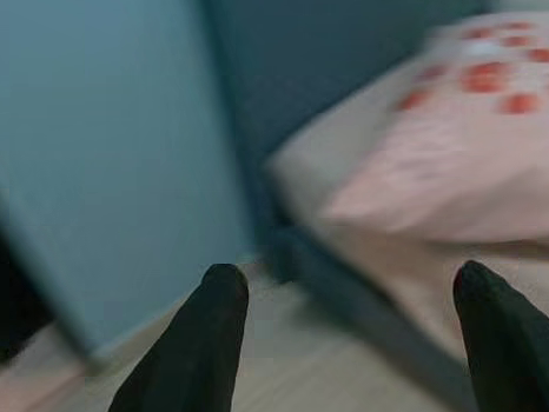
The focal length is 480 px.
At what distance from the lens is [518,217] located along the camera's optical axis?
0.51 metres

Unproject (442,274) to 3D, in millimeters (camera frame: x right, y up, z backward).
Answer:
(224, -92, -627)

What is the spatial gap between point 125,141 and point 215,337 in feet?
2.67

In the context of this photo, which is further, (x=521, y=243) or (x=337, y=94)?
(x=337, y=94)

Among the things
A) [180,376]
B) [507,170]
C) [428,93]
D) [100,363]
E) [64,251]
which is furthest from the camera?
[100,363]

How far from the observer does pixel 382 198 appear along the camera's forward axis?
23.00 inches

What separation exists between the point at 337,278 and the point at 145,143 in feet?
1.39

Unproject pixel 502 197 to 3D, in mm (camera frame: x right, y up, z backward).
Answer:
(254, 10, -517)

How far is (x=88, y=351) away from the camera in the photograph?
99.1 cm

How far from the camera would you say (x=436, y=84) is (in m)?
0.66

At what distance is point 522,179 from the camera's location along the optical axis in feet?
1.66

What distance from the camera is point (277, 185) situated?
88.9 cm

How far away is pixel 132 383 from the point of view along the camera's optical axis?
71 mm

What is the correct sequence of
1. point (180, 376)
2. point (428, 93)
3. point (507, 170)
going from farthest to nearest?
point (428, 93)
point (507, 170)
point (180, 376)

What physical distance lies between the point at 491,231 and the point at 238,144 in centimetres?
51.2

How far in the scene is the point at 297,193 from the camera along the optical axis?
828mm

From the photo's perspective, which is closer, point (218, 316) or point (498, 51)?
point (218, 316)

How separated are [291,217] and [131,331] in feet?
1.38

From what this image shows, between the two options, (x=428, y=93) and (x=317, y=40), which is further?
(x=317, y=40)

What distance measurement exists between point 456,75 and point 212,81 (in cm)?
41.4

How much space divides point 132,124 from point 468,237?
1.900 feet

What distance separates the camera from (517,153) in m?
0.52

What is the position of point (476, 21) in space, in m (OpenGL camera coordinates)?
(0.345, 0.316, -0.797)
